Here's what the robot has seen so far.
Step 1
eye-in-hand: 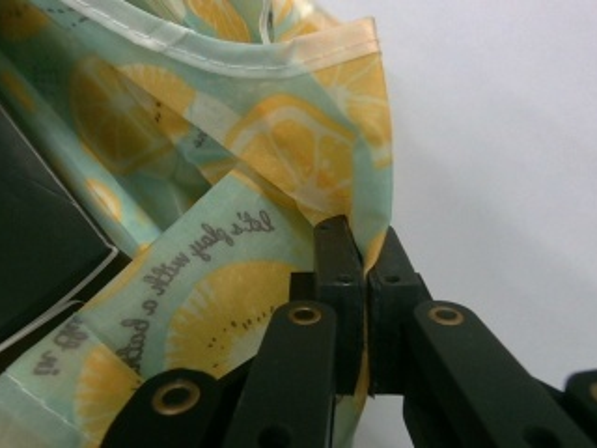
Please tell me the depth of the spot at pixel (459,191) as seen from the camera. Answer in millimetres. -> ~166 mm
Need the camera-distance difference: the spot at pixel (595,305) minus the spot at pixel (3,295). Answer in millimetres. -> ~68 mm
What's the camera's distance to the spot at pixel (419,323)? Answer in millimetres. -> ~68 mm
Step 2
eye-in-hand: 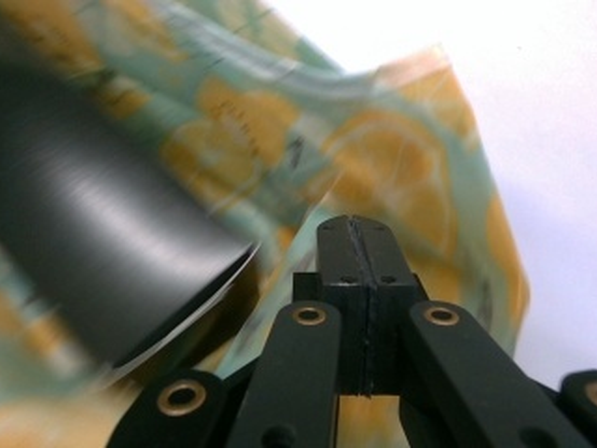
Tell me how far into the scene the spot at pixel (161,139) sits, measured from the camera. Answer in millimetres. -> ~182 mm
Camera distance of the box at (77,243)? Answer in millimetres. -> ~107 mm
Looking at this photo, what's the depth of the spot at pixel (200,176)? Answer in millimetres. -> ~176 mm
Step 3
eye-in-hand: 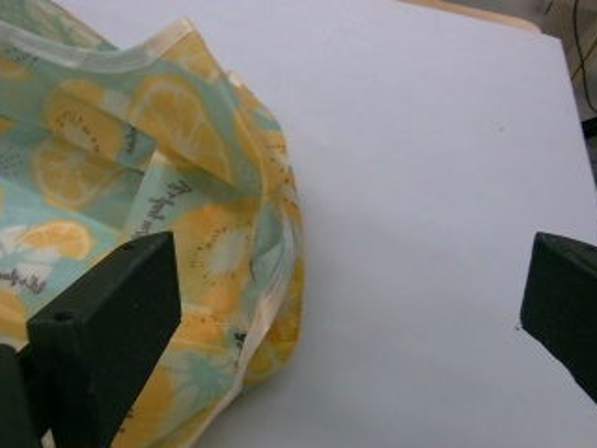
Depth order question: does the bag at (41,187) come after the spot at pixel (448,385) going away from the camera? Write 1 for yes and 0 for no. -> 1
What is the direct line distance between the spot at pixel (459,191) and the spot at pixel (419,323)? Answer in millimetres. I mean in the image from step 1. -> ~113 mm
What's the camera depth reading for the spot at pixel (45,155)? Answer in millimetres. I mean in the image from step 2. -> ~121 mm
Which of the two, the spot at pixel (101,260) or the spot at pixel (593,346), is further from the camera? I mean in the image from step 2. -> The spot at pixel (593,346)
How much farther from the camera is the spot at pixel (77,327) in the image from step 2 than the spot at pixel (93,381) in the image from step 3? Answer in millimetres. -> 32 mm
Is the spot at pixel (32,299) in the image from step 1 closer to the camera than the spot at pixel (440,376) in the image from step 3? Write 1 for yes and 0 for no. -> 1
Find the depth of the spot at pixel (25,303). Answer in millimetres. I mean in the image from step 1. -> ~86 mm
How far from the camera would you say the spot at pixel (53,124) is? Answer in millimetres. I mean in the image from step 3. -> ~200 mm
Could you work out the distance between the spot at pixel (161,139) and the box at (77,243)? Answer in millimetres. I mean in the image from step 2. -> ~87 mm
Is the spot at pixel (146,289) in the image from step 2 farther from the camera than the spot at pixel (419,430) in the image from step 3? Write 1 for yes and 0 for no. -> 0
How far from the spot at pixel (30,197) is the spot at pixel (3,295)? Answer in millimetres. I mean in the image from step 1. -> ~22 mm
